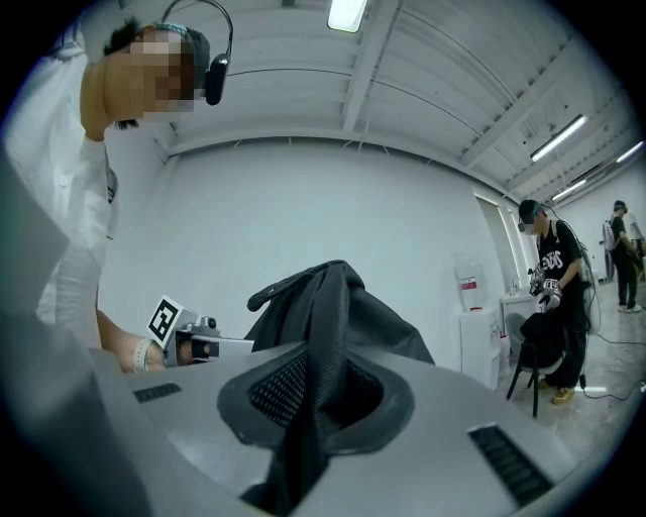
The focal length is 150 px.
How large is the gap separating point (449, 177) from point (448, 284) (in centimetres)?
159.4

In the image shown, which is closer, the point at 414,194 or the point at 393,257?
the point at 393,257

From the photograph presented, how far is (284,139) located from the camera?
1.314m

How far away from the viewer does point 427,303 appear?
1.068m

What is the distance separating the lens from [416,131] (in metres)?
1.295

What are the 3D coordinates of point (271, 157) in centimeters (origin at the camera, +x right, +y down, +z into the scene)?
(-49.2, -96.1, 122.5)

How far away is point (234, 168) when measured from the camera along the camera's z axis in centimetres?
113.9

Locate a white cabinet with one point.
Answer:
[486, 343]

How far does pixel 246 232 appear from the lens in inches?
39.44

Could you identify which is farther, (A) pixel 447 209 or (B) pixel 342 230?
(A) pixel 447 209

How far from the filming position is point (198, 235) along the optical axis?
3.069 ft

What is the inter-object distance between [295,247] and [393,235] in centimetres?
78.7

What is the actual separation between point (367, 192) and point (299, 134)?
834 millimetres

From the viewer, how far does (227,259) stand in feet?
3.049

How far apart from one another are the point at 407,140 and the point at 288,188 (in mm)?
1477

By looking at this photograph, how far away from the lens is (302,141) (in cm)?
133.9

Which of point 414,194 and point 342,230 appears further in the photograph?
point 414,194

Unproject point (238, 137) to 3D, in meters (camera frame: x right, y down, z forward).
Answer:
(-0.776, -1.116, 1.065)
